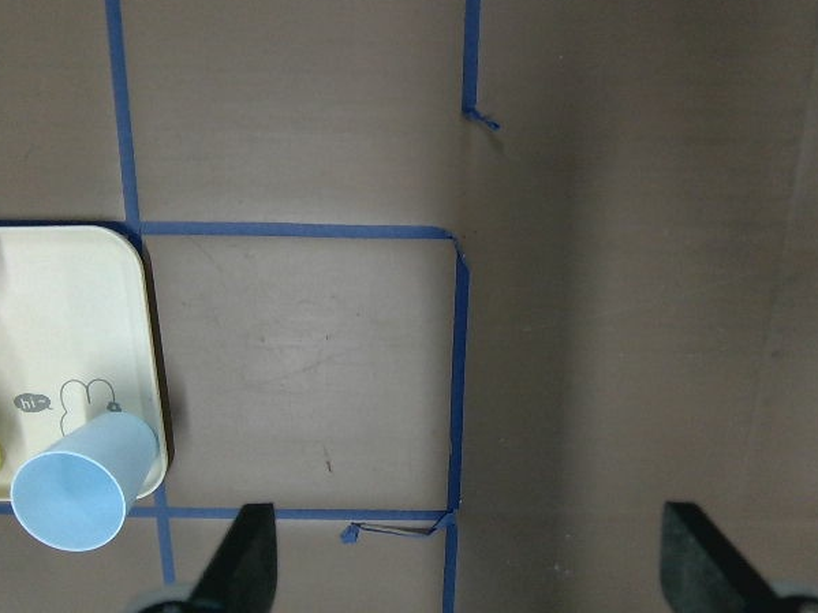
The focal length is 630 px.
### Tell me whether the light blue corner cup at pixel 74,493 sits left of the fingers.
Yes.

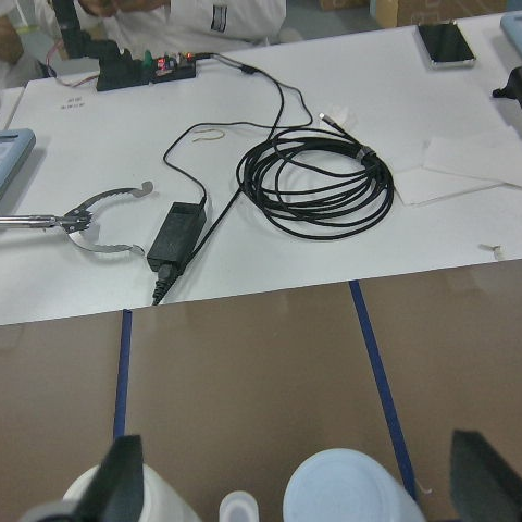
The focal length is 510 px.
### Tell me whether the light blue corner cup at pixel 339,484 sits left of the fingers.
No.

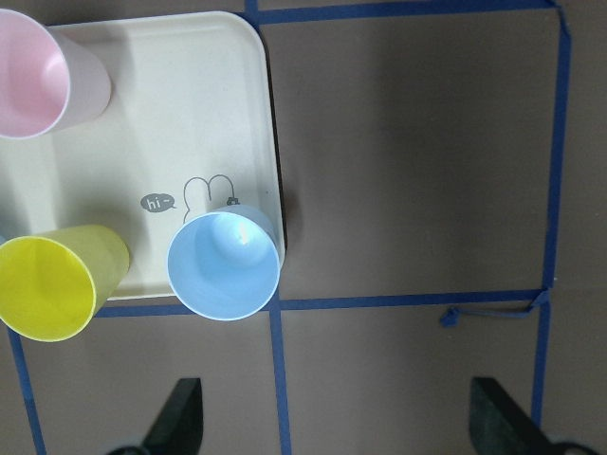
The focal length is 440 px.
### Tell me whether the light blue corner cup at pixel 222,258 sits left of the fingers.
Yes.

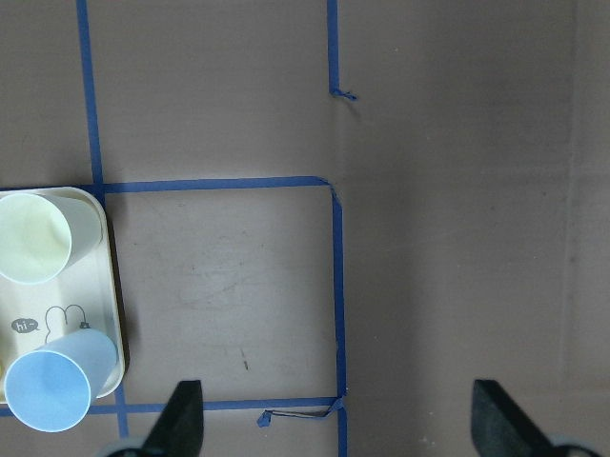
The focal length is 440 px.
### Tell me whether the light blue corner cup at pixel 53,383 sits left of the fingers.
Yes.

